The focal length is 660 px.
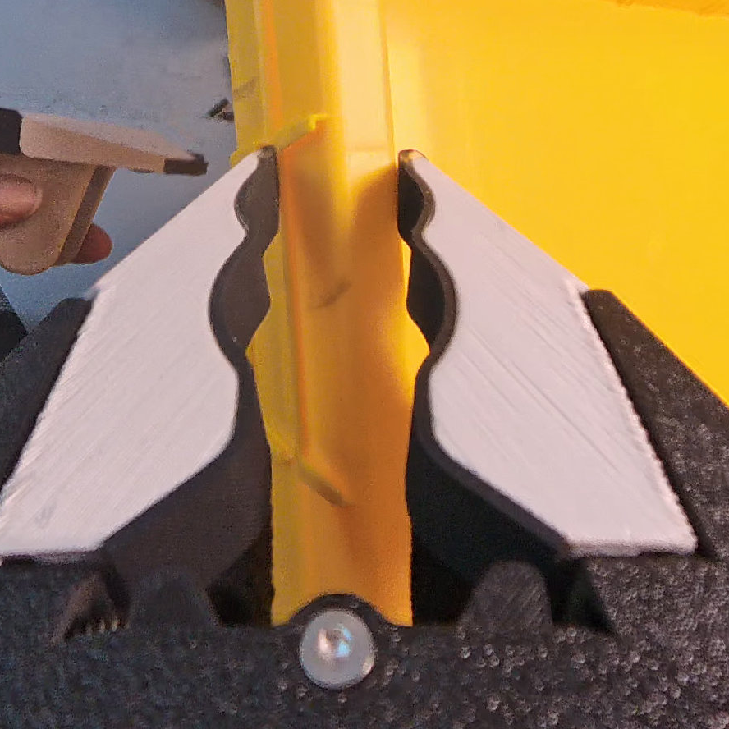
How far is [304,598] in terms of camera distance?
0.517ft

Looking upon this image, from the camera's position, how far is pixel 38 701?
5.5 cm

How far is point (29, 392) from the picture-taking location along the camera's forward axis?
80 mm

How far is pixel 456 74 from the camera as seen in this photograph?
0.599 feet

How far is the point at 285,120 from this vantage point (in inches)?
5.66

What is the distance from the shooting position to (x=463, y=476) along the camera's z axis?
74 mm

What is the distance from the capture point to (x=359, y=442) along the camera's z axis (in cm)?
14.3
